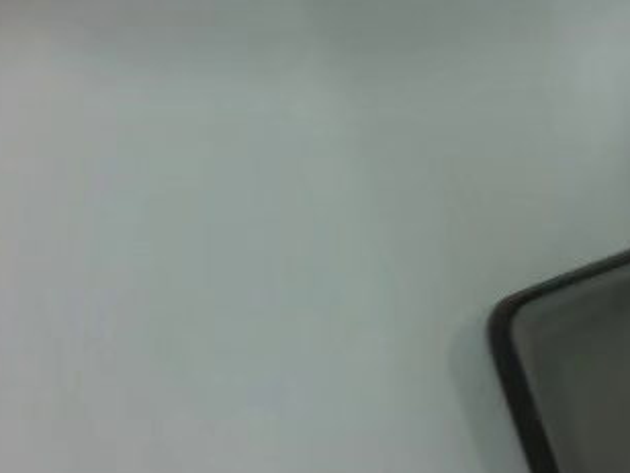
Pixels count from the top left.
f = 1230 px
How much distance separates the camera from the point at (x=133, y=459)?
0.280 m
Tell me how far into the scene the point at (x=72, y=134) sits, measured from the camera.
0.277 m
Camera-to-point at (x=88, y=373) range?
0.278 m
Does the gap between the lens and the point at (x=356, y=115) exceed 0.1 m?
yes
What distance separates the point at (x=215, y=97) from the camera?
0.283 m
